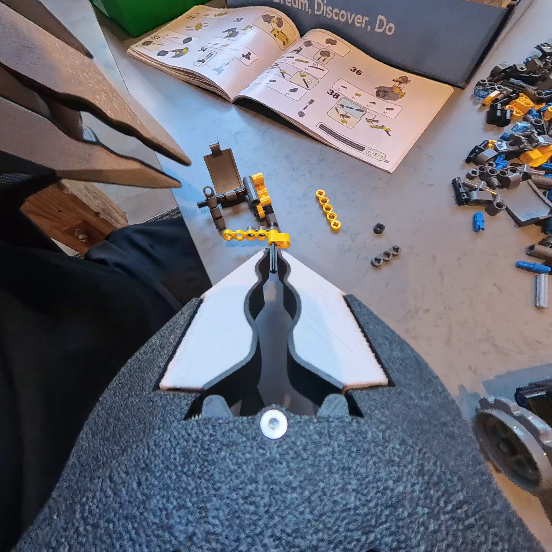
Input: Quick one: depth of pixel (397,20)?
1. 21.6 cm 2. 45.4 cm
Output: 1. 21.6 cm
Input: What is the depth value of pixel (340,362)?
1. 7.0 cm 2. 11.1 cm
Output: 1. 7.0 cm
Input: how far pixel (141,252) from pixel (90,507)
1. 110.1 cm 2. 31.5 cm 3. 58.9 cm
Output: 2. 31.5 cm
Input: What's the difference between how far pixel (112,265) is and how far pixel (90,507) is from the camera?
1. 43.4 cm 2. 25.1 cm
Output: 2. 25.1 cm
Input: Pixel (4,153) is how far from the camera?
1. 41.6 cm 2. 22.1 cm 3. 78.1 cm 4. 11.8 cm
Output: 4. 11.8 cm
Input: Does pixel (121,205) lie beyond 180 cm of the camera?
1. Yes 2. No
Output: 2. No
